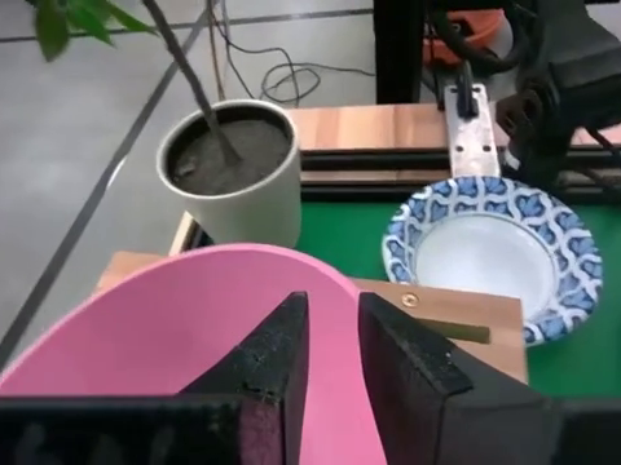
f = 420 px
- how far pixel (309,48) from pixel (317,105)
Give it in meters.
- 0.50m.
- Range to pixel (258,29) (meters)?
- 2.41m.
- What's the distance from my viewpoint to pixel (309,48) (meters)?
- 2.21m.
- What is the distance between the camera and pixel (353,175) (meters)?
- 0.51m.
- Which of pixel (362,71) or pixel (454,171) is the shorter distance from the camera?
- Pixel (454,171).
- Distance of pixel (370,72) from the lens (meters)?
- 2.02m.
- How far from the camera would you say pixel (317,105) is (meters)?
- 1.91m.
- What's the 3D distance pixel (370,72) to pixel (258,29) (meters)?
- 0.82m.
